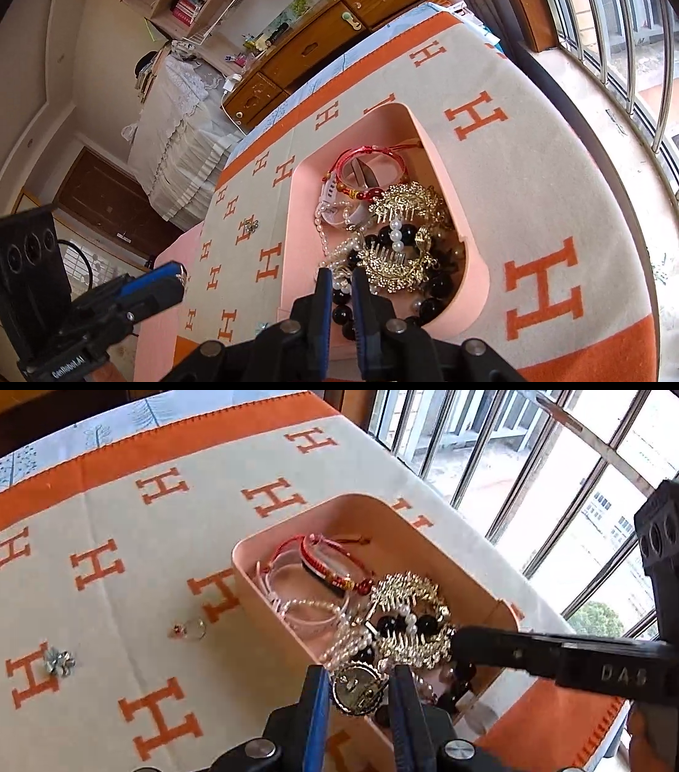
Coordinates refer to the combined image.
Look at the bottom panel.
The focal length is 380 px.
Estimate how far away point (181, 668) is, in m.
0.233
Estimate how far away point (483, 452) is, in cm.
71.9
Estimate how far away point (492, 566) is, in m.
0.337
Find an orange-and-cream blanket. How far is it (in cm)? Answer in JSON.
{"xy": [107, 508], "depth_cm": 30.5}
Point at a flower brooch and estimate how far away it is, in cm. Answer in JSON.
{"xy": [58, 660], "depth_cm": 20.8}
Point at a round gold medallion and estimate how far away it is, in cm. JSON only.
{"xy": [354, 689], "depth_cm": 12.6}
